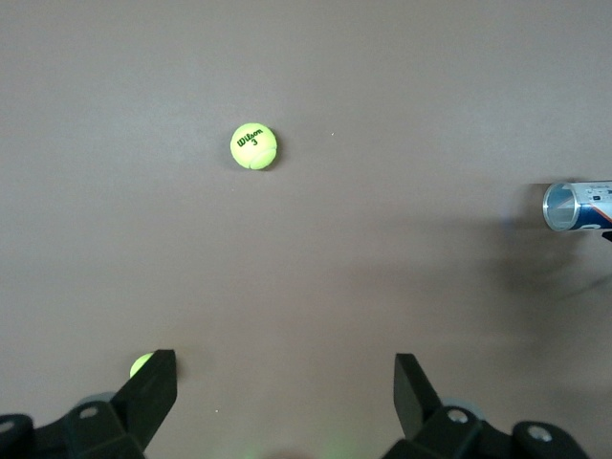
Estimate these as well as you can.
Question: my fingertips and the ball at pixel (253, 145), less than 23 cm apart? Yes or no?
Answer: no

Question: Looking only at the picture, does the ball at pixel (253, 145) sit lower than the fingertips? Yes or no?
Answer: no

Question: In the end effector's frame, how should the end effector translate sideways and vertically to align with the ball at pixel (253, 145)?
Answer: left 6.9 cm / up 15.5 cm

